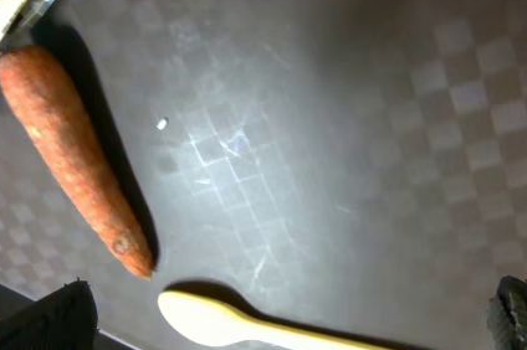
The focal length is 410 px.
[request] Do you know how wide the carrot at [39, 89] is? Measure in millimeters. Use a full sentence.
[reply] Side to side, the width of the carrot at [39, 89] is about 23 millimeters.
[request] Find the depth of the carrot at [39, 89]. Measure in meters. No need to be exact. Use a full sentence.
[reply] Seen from the camera, the carrot at [39, 89] lies at a depth of 0.16 meters.
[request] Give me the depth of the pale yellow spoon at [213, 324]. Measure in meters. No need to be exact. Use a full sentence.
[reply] The depth of the pale yellow spoon at [213, 324] is 0.22 meters.
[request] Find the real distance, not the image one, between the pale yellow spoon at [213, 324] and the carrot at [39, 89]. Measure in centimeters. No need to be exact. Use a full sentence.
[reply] Measured point to point, the pale yellow spoon at [213, 324] and the carrot at [39, 89] are 15 centimeters apart.
